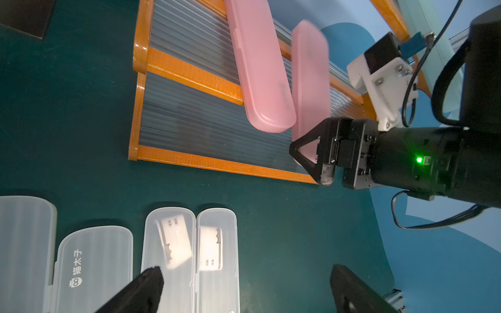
> left or right to line up w/ the pink pencil case at pixel (x=267, y=95)?
right
> In the camera's picture, would you move the gripper up or down to point at the pink pencil case at pixel (x=267, y=95)?
up
> Determine the axial distance between the fingertips and the pink pencil case at pixel (x=267, y=95). I need it in millimetres.
161
